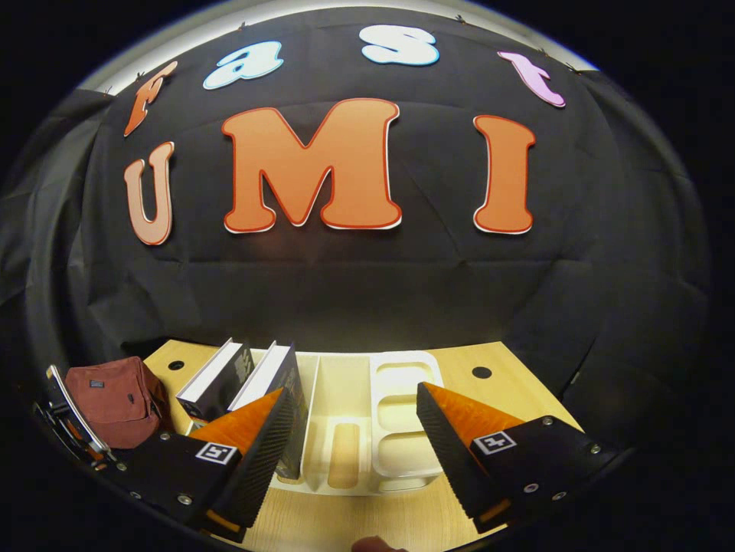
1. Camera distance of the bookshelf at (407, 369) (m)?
Around 0.348m.
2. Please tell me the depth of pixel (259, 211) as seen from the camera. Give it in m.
Roughly 0.430m from the viewpoint.
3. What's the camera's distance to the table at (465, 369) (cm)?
About 57.3cm.
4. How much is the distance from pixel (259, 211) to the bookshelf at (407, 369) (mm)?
Roughly 410mm.
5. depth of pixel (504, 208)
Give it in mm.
Roughly 435mm from the viewpoint.
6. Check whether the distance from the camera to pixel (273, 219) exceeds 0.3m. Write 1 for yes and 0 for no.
1
